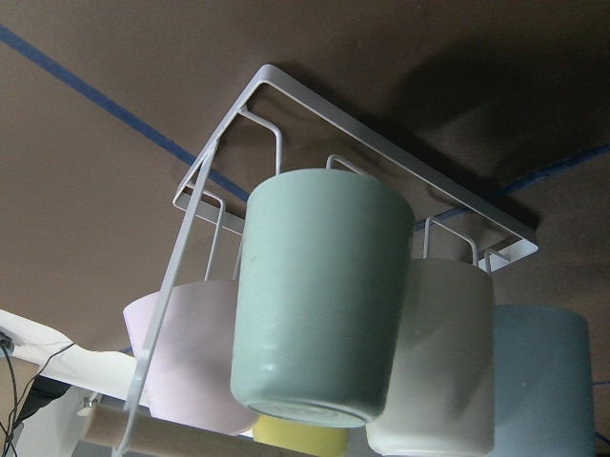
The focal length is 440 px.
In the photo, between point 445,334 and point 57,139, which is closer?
point 445,334

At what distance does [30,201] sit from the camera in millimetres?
348

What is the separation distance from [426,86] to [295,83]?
0.224ft

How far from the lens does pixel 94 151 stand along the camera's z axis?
0.296 m

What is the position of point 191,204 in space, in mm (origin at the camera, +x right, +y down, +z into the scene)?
(-63, -15, 246)

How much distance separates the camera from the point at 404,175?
0.287m

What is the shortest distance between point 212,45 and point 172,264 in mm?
113

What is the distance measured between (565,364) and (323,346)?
0.153 metres

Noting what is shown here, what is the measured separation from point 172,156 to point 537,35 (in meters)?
0.218

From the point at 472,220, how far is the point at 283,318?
21.1cm

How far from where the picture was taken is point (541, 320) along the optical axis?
0.235 m

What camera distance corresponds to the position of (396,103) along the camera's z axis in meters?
0.242

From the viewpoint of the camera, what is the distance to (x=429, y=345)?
0.197 metres

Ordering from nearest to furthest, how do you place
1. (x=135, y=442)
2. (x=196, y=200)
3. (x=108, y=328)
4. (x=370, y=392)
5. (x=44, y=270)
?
(x=370, y=392) < (x=135, y=442) < (x=196, y=200) < (x=44, y=270) < (x=108, y=328)

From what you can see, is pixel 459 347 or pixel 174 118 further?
pixel 174 118

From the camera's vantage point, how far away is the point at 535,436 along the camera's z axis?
0.213m

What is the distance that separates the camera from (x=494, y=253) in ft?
1.057

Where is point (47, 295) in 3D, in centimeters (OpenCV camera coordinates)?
(-28.4, 7.1, 48.7)

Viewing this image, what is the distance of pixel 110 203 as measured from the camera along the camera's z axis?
34.1cm

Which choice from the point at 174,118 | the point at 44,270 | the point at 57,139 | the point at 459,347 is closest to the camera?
the point at 459,347

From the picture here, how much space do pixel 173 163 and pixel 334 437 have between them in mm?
203

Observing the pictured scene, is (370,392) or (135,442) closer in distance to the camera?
(370,392)

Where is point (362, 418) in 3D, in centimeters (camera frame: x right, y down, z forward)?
(1.9, 6.3, 15.0)
